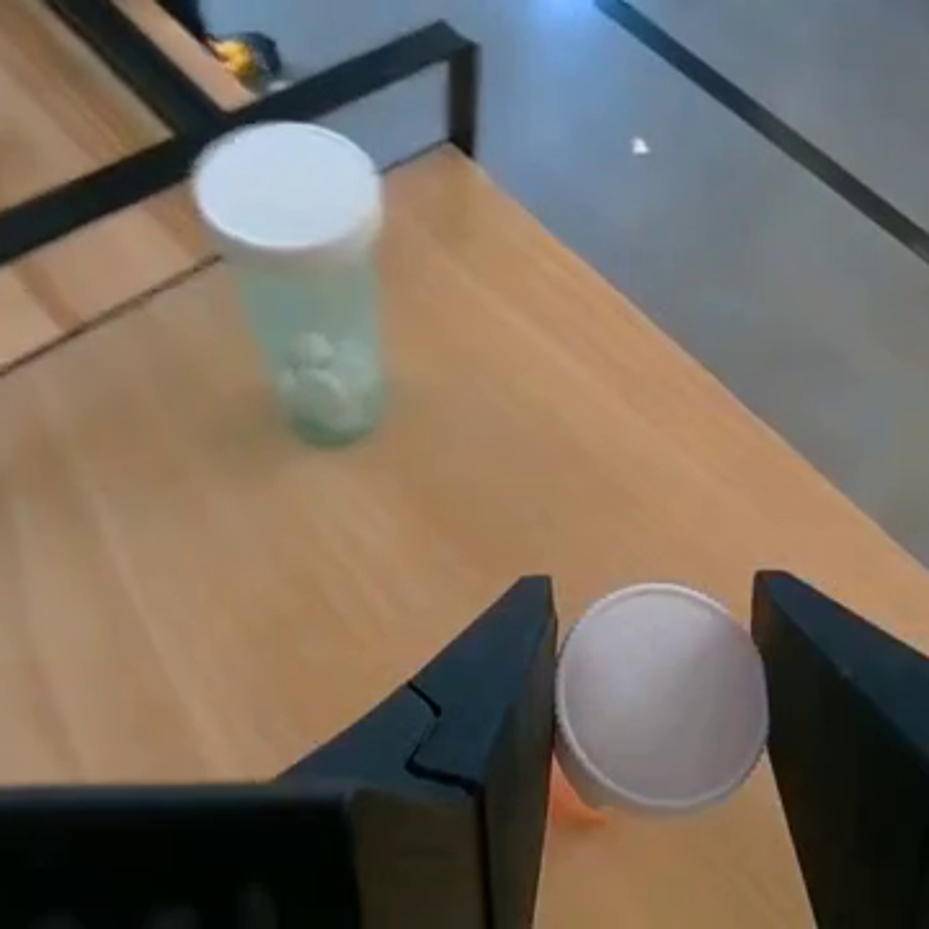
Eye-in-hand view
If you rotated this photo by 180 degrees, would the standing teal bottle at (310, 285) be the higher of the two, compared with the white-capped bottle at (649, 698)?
no
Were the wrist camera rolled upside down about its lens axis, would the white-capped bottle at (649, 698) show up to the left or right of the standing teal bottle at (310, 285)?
left
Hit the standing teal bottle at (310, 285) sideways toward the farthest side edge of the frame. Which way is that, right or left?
right
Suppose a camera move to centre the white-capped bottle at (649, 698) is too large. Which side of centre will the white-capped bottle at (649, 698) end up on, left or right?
left
